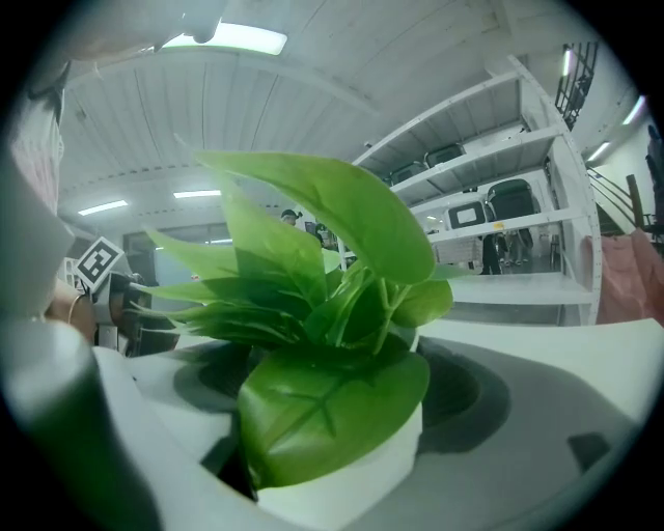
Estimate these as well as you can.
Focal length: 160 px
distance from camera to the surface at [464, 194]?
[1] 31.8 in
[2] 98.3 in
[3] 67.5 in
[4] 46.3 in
[1] 31.8 in
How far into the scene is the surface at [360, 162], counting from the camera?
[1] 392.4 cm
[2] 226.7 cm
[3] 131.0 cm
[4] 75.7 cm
[3] 131.0 cm
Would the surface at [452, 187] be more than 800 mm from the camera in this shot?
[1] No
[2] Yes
[2] Yes
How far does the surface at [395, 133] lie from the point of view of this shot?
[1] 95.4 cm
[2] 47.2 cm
[1] 95.4 cm
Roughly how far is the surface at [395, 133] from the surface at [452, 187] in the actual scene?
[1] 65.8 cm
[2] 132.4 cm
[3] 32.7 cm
[1] 65.8 cm
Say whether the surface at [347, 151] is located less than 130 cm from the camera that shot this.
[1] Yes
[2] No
[2] No
